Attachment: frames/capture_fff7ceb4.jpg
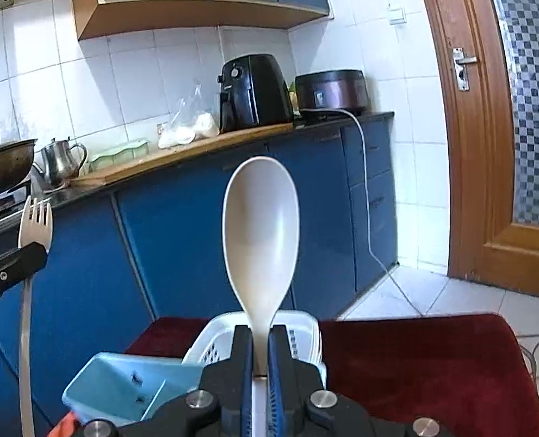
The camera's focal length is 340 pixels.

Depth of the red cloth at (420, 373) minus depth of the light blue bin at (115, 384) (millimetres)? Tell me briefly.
The gap is 84 mm.
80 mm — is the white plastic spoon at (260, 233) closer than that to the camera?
Nope
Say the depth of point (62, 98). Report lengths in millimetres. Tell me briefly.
Roughly 958 mm from the viewpoint.
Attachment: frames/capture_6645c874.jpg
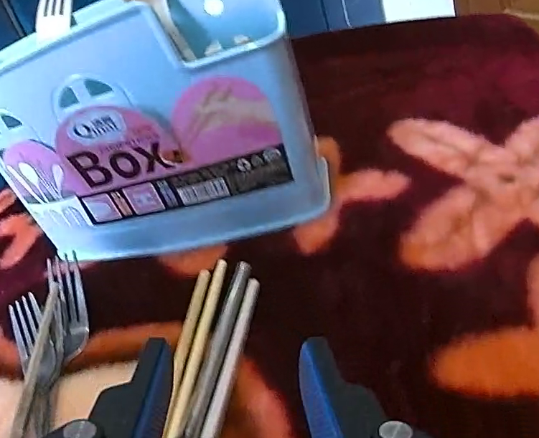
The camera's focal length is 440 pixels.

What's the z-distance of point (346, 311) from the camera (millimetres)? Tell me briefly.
187 mm.
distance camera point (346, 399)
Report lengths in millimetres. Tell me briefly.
About 91 mm from the camera.
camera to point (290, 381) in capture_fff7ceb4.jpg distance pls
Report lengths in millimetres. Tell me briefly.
83 mm, roughly.
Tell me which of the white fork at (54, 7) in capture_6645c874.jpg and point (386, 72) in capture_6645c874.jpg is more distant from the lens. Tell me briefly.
It would be point (386, 72) in capture_6645c874.jpg.
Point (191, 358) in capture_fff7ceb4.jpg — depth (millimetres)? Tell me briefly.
That's 311 mm.
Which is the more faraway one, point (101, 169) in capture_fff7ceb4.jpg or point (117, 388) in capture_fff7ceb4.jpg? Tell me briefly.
Looks like point (101, 169) in capture_fff7ceb4.jpg.
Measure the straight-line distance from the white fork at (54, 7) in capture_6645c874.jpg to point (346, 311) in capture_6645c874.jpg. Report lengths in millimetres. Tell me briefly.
Around 236 mm, point to point.
